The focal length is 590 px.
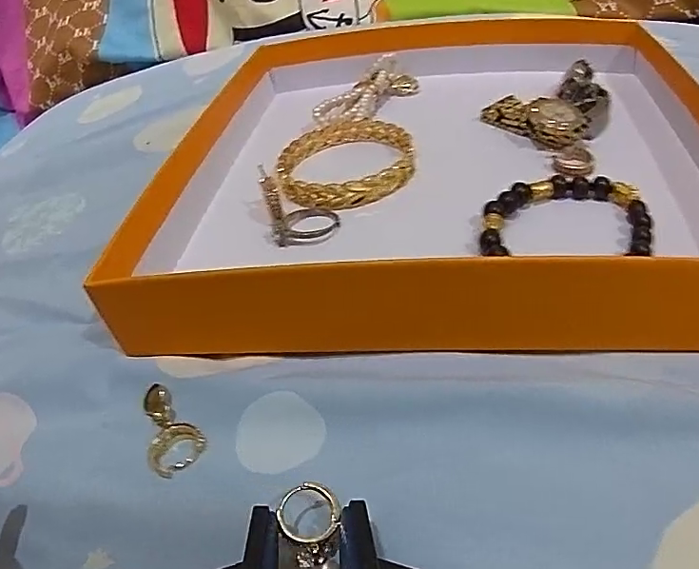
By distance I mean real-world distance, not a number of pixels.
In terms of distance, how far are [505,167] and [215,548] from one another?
174 millimetres

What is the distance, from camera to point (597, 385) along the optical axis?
0.140 meters

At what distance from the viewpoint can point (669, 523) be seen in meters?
0.109

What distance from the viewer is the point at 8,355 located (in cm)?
20.0

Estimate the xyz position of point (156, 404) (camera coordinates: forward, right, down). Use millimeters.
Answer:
(165, -57, 35)

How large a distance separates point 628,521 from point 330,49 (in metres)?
0.276

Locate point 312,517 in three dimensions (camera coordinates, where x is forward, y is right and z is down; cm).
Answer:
(12.4, -0.8, 5.2)

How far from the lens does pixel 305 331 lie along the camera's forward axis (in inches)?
6.27

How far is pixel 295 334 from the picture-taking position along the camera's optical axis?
161mm

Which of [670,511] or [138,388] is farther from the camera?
[138,388]

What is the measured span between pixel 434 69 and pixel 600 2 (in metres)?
0.240

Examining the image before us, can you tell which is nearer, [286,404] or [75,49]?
[286,404]

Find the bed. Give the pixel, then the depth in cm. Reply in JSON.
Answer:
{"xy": [497, 465], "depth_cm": 13.0}

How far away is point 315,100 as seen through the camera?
1.005 ft

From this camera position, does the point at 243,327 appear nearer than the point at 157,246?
Yes

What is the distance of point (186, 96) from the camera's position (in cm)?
35.8

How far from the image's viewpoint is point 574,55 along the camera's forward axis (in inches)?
11.16

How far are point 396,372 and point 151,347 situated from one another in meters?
0.076
